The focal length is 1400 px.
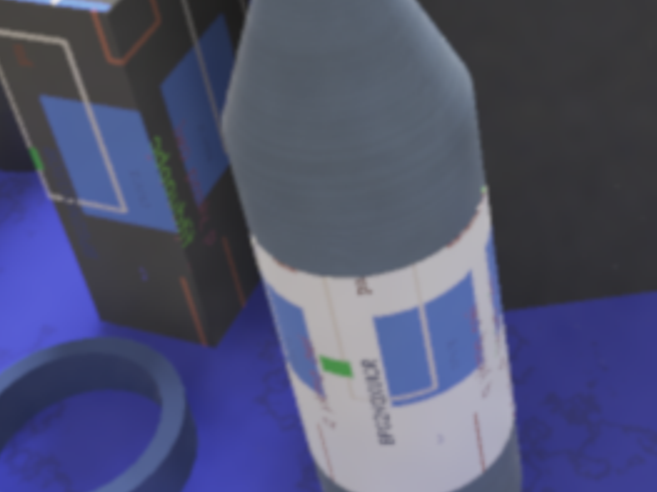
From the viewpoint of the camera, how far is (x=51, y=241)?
0.688 m

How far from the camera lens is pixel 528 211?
563mm

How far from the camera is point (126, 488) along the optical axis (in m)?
0.538

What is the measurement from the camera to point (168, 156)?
551mm

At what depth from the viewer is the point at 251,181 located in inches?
16.10

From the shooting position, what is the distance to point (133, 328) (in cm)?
63.2

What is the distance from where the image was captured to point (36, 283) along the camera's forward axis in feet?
2.190

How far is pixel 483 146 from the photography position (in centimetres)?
54.0

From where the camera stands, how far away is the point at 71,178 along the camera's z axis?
574 mm
